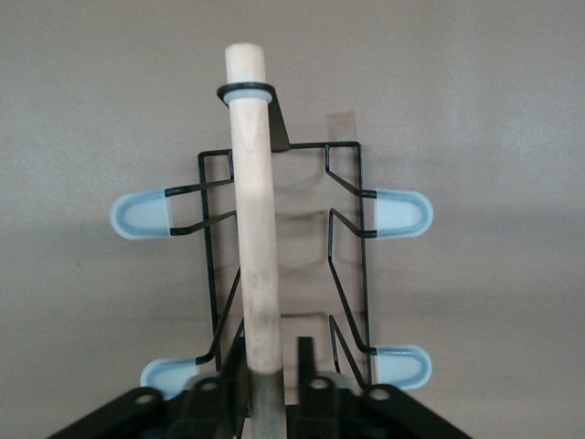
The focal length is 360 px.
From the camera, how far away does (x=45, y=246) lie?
0.997ft

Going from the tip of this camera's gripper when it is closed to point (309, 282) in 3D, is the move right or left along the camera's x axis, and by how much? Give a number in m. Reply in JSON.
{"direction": "right", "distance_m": 0.022}

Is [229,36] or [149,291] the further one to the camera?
[149,291]

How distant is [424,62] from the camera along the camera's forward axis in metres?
0.282

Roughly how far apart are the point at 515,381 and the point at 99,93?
42.9 cm

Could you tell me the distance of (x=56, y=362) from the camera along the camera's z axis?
0.314 m

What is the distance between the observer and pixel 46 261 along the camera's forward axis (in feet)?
1.001

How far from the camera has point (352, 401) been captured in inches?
4.48

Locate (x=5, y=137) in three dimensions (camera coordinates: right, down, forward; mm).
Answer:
(-243, -72, 295)

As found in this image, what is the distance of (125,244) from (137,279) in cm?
3.2

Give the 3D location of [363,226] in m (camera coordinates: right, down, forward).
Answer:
(0.056, 0.002, 0.294)

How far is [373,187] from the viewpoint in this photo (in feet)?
0.958

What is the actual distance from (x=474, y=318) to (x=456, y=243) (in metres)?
0.067

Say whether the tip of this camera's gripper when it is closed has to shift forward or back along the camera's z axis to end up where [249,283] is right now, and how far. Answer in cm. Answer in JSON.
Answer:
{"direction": "back", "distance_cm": 4.2}

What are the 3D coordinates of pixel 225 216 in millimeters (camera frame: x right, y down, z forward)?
(-58, -6, 296)

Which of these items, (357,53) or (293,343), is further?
(293,343)

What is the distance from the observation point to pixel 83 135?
0.964 feet

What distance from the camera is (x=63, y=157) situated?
0.296 meters

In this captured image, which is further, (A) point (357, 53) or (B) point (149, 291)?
(B) point (149, 291)

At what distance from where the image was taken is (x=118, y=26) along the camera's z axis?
285 millimetres

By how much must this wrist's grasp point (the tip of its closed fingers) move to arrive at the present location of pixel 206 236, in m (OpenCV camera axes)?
(-0.065, -0.051, 0.135)

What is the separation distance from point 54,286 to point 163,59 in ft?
0.708

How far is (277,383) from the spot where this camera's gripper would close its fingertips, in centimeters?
3.8

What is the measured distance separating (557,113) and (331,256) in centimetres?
21.5

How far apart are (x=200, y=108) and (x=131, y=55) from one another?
0.071 meters
